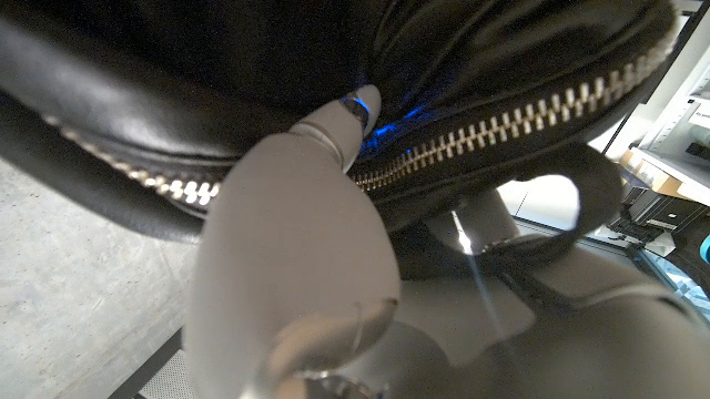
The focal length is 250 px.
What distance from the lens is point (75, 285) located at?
774 millimetres

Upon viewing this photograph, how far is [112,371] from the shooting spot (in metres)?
0.962

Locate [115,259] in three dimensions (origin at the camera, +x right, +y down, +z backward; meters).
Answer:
(-0.844, 0.155, -0.863)

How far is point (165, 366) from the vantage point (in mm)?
1082

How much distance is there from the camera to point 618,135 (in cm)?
173.0

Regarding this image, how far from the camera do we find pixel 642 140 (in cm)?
166.4

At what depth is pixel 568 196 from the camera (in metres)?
2.065

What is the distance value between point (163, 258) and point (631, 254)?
10.198 ft

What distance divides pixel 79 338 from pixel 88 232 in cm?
34.8

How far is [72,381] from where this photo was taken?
2.760 ft

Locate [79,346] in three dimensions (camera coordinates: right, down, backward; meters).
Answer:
(-0.933, 0.417, -0.829)

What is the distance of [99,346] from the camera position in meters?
0.889

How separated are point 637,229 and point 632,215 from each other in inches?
4.37

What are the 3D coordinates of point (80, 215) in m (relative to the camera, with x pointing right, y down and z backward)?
(-0.829, 0.010, -0.740)

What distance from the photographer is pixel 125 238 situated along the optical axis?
2.868 feet
